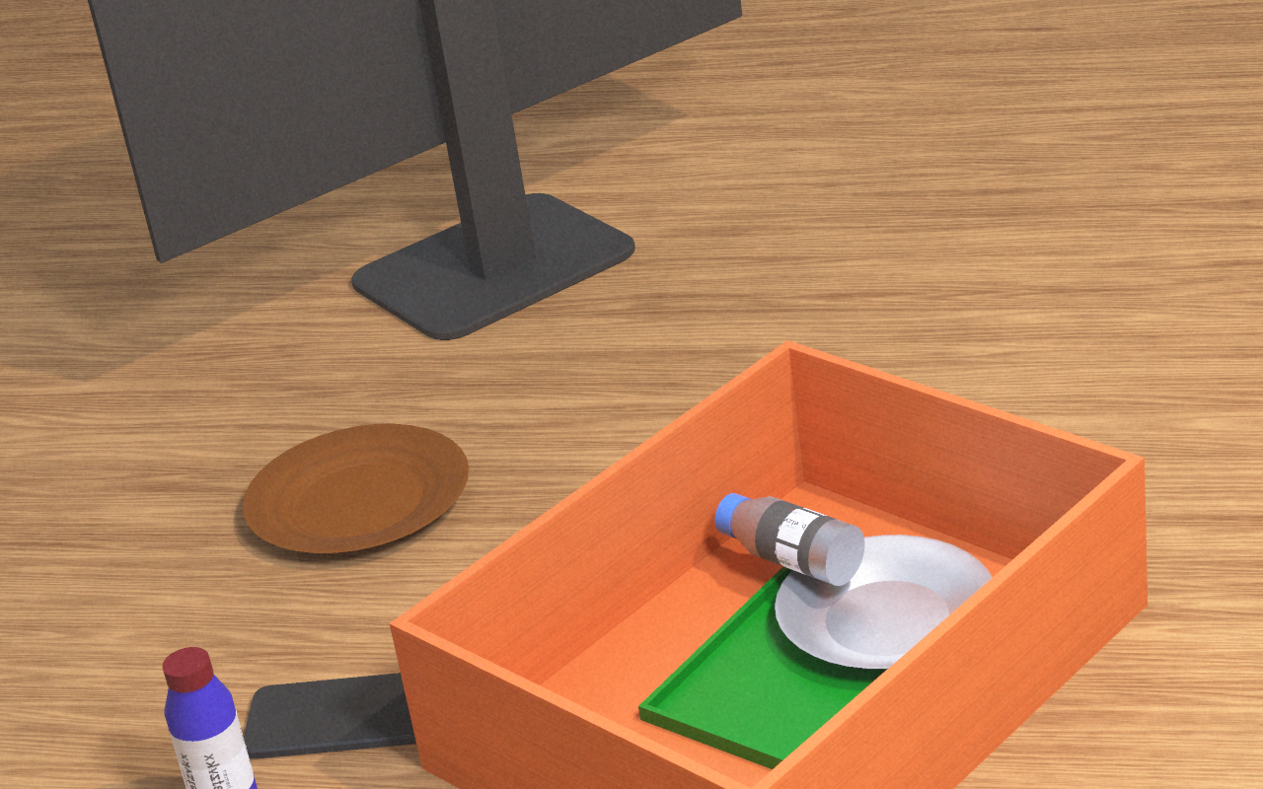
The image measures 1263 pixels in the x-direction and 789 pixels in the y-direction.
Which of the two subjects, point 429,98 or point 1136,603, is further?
point 429,98

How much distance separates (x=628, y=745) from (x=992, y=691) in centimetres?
25.1

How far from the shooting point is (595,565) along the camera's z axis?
1.636 meters

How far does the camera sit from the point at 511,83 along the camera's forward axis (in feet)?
6.856

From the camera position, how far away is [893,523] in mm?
1734

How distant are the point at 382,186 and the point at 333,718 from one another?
0.830 meters

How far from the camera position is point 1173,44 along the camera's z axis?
237.1 centimetres

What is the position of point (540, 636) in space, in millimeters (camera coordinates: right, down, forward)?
(-62, 163, 1612)

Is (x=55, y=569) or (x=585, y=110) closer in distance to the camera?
(x=55, y=569)

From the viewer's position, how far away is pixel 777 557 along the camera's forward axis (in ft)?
5.406

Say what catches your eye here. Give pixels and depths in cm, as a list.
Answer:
- plate (879, 601): 164.5 cm

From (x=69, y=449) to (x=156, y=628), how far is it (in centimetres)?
29.2

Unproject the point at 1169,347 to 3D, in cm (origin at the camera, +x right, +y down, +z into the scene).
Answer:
(42.6, -3.7, 189.3)

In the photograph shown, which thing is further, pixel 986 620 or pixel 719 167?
pixel 719 167

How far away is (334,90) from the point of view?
1.984 meters

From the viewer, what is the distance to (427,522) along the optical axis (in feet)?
5.868

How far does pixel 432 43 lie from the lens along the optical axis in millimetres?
2012

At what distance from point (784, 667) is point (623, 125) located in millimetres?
903
